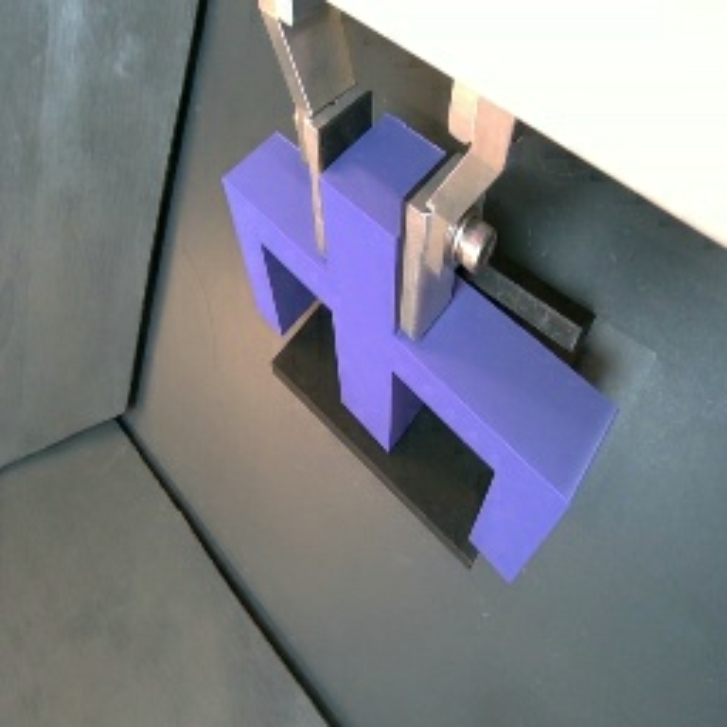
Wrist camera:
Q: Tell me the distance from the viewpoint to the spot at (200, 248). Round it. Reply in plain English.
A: Around 30cm.
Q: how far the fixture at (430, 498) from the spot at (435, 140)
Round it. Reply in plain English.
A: Close to 12cm.
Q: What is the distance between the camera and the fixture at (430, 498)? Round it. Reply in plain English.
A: About 19cm from the camera.
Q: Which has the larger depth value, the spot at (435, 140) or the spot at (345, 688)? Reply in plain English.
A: That's the spot at (345, 688).
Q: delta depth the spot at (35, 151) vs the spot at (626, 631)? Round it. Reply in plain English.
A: Roughly 10cm.
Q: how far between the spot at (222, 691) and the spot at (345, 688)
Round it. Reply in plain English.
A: approx 8cm
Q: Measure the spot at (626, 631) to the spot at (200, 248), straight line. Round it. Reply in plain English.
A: Somewhere around 29cm.
